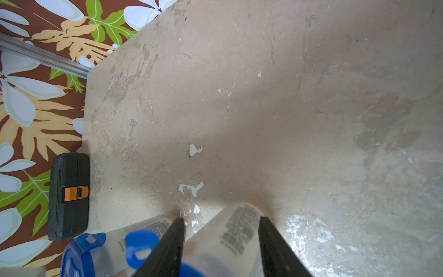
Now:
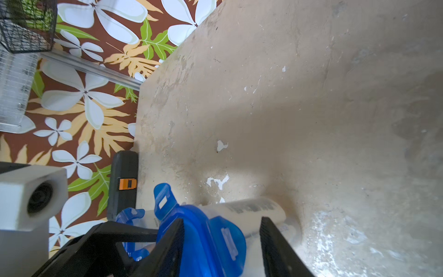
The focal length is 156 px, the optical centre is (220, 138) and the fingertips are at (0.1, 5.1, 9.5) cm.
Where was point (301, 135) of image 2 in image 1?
[277, 143]
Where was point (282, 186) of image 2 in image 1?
[259, 192]
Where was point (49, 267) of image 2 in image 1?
out of view
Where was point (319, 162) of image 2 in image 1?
[293, 169]
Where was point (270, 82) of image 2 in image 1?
[246, 87]
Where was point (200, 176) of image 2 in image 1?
[170, 182]
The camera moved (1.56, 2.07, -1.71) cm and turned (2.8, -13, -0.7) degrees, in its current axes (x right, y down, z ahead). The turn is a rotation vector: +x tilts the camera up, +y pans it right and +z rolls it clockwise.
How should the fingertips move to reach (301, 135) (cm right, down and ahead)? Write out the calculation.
Match in image 1: (277, 143)
Lens distortion: small
With the camera's turn undone = (277, 143) rotated by (-2.8, 13, 0.7) degrees = (322, 153)
Shift in x = 322 - 301 = 21 px
Pixels from centre = 322 - 220 = 102 px
Depth = (focal length * move right - pixels from centre * move ahead) / shift = (156 * 1.56 - 102 * (-1.71)) / 21 = (243.36 - (-174.42)) / 21 = 417.78 / 21 = 19.9 cm
Right of the camera = (x - centre x) * depth / focal length = (301 - 220) * 19.9 / 156 = 10.3 cm
Down from the camera = (y - centre y) * depth / focal length = (135 - 138) * 19.9 / 156 = -0.4 cm
Offset = (right, down, depth) - fingertips = (10.3, -0.4, 19.9) - (0.1, 5.1, 9.5) = (10.2, -5.5, 10.4) cm
Is that point where the fingertips would close? no
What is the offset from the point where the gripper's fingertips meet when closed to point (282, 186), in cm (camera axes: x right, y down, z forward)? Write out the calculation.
Match in image 1: (259, 192)
Lens distortion: small
With the camera's turn undone = (259, 192) rotated by (-2.8, 13, 0.7) degrees = (300, 207)
Shift in y = 207 - 186 = 21 px
Pixels from centre = 207 - 138 = 69 px
Depth = (focal length * move down - pixels from centre * move ahead) / shift = (156 * 2.07 - 69 * (-1.71)) / 21 = (322.92 - (-117.99)) / 21 = 440.91 / 21 = 21.0 cm
Right of the camera ~ 8.4 cm
Down from the camera ~ 6.1 cm
Offset = (right, down, depth) - fingertips = (8.4, 6.1, 21.0) - (0.1, 5.1, 9.5) = (8.3, 1.0, 11.5) cm
Is that point where the fingertips would close? no
